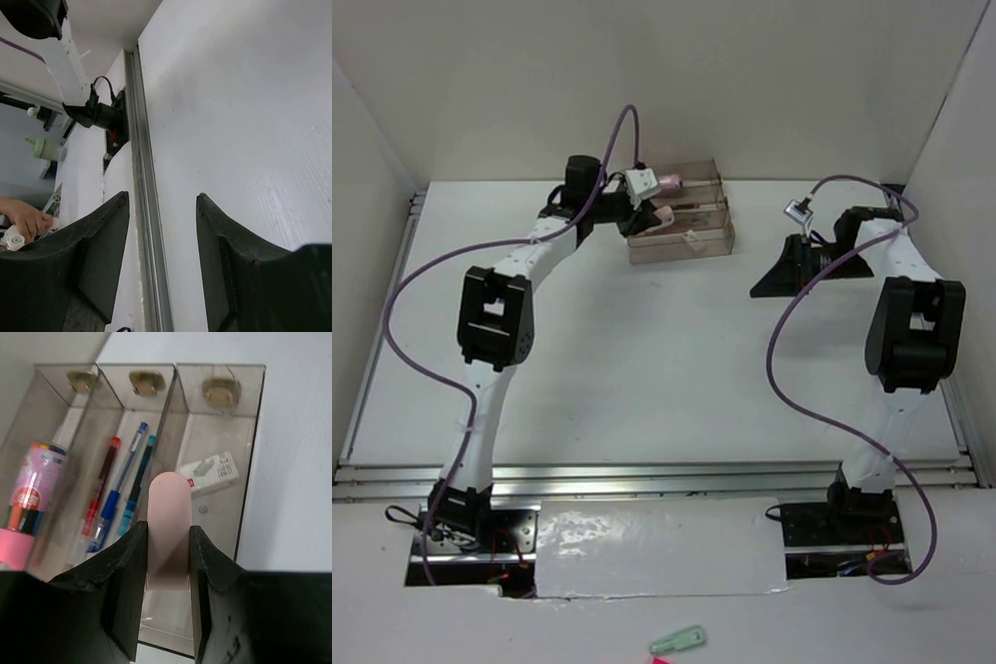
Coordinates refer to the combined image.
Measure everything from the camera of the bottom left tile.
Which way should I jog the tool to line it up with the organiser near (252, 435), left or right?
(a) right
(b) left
a

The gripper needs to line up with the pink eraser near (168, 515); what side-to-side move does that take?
Right 0.1 cm.

